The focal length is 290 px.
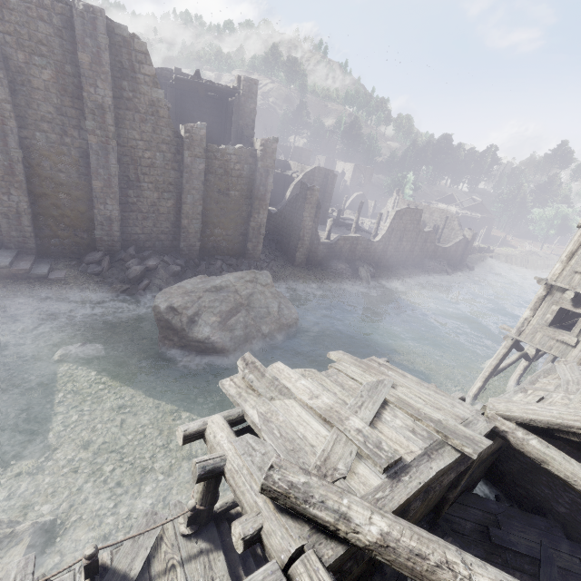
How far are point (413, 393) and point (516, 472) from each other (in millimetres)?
7280

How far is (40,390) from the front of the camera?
10719mm

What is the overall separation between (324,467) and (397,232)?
3213 centimetres

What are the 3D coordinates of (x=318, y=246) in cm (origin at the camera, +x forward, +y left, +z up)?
(2767, -264, 419)

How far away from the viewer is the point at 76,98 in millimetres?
15211

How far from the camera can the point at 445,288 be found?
1331 inches

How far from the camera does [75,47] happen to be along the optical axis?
1441 cm

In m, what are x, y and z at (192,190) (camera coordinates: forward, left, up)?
(19.47, 6.54, 6.72)

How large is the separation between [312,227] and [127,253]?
1503 cm

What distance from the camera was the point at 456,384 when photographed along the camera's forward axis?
17.0 metres

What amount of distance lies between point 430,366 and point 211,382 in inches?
533

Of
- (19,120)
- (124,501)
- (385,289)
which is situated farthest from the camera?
(385,289)

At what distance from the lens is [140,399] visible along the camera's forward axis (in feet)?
37.5

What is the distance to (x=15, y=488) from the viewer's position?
7.91m

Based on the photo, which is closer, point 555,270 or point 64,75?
point 555,270

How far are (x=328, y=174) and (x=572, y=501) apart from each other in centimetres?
3471

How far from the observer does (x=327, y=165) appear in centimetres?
7344

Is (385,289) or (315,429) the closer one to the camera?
(315,429)

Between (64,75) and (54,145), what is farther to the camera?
(54,145)

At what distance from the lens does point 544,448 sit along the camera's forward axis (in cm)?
501

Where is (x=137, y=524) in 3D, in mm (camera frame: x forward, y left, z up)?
(5523, 2908, -4445)

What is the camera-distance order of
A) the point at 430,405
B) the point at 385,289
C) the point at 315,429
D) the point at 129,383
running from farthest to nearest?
the point at 385,289 > the point at 129,383 > the point at 430,405 > the point at 315,429

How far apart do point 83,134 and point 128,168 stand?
2551 mm
